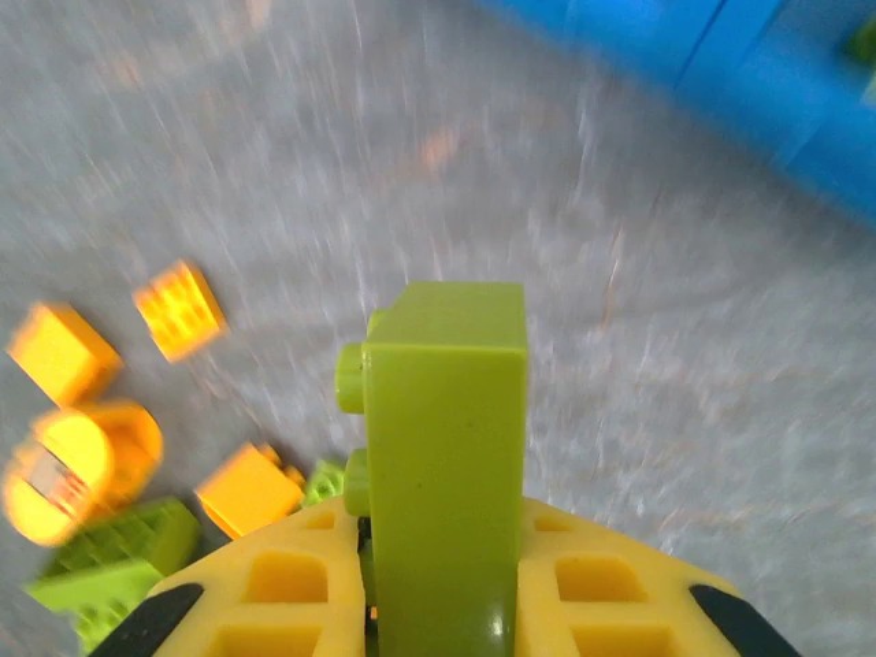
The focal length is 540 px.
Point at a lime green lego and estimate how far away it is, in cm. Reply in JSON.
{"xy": [435, 375], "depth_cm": 6.3}
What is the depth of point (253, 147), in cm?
24.6
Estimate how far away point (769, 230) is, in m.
0.202
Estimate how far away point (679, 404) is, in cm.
20.8
